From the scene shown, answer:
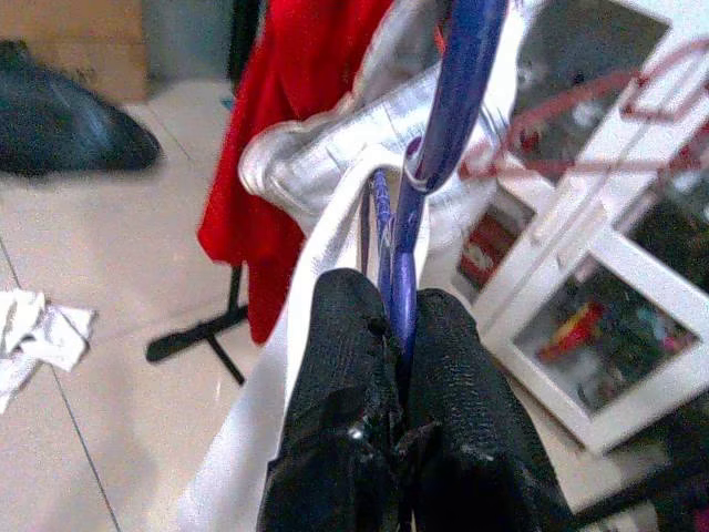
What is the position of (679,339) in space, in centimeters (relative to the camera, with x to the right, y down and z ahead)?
(57.0, 13.9, 77.4)

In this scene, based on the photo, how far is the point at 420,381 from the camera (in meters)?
0.067

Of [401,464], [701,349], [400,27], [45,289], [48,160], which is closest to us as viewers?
[401,464]

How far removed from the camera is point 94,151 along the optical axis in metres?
0.114

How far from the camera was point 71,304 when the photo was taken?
0.915 meters

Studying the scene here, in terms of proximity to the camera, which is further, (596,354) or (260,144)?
(596,354)

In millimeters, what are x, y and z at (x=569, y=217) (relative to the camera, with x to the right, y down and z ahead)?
(389, -77, 801)

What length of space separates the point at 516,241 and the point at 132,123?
0.936m

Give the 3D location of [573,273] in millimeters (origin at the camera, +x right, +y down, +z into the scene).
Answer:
(428, 25, 866)

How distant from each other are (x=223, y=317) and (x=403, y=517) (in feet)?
3.036

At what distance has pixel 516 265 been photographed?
908 mm

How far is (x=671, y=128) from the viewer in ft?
2.228

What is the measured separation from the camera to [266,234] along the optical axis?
0.573 m

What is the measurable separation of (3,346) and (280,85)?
74.1 cm

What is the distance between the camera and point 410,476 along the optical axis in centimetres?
6.1

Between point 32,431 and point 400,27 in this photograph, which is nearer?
point 400,27

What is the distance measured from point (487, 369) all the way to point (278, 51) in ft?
1.512

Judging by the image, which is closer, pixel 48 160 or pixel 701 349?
pixel 48 160

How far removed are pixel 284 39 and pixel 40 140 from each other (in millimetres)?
402

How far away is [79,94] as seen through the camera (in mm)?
113

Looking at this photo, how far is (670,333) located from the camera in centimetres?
78.4

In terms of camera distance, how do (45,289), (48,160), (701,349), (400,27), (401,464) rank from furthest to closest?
(45,289) → (701,349) → (400,27) → (48,160) → (401,464)

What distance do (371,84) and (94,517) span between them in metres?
0.764
